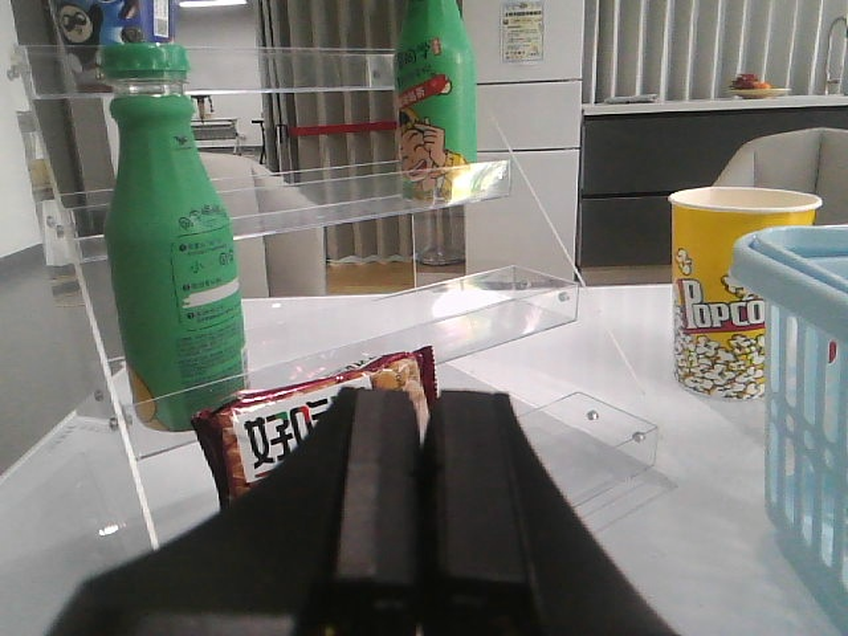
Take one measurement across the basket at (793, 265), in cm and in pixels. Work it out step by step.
True size ≈ 20.0 cm
Edge pixels: (789, 227), (789, 561)
Size in the image = 561 - 227 = 334 px
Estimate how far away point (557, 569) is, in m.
0.072
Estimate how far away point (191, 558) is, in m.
0.068
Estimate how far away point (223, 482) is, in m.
0.328
